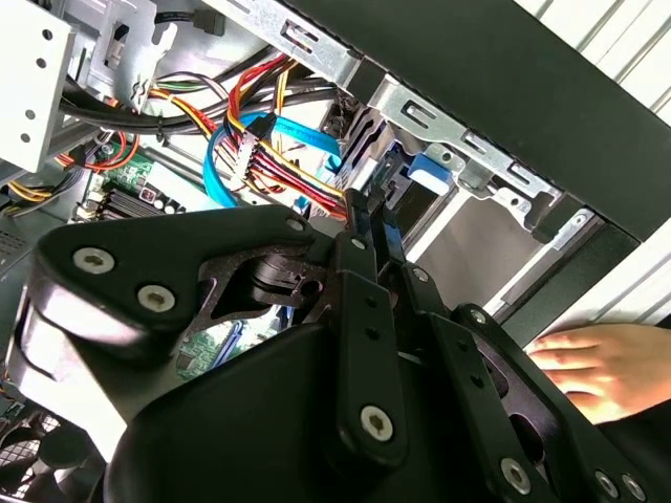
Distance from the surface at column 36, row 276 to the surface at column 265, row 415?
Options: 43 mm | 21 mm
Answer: 43 mm
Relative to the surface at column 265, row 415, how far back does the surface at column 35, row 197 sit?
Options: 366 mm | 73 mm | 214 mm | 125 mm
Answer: 214 mm
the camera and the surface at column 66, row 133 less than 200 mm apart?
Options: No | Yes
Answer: No
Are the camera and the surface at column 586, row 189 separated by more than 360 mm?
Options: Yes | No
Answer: No
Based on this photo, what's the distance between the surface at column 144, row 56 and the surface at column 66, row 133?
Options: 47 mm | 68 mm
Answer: 68 mm
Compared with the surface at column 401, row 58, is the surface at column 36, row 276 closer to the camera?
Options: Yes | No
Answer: Yes
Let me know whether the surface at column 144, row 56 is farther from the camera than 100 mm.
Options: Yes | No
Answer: Yes
